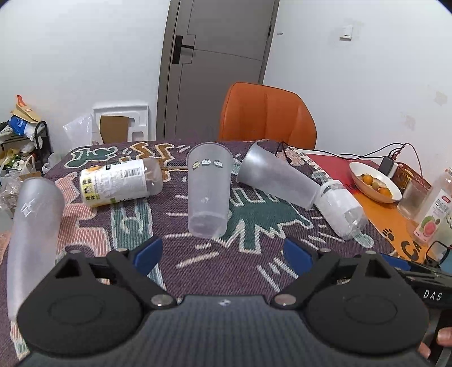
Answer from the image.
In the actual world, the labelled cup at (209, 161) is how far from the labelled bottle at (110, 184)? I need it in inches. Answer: Measured point to point, the labelled cup at (209, 161) and the labelled bottle at (110, 184) are 6.3 inches apart.
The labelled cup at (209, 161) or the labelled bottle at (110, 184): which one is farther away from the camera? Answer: Of the pair the labelled cup at (209, 161) and the labelled bottle at (110, 184), the one farther out is the labelled cup.
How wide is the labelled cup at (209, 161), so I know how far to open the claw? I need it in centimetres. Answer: The estimated width of the labelled cup at (209, 161) is 6.2 centimetres.
